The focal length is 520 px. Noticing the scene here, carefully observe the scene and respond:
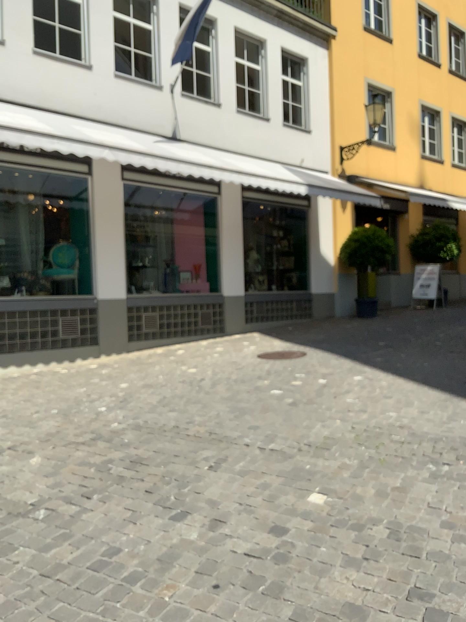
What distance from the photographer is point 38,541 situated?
2570mm

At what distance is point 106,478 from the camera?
3312 mm

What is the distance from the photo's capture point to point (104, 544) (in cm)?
254

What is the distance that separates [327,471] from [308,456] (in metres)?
0.28

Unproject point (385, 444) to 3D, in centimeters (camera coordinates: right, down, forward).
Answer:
(112, 100, 384)

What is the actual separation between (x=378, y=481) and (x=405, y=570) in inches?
36.8

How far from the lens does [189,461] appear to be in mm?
3566

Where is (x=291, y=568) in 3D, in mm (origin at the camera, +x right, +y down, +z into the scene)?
(254, 1150, 2312)

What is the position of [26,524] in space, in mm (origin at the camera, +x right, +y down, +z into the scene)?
(-1092, 1135, 2744)

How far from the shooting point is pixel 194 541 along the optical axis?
254 centimetres

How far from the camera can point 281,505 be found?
290 cm

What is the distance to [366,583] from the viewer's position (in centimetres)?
220

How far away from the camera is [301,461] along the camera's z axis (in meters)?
3.53

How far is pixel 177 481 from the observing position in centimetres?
325
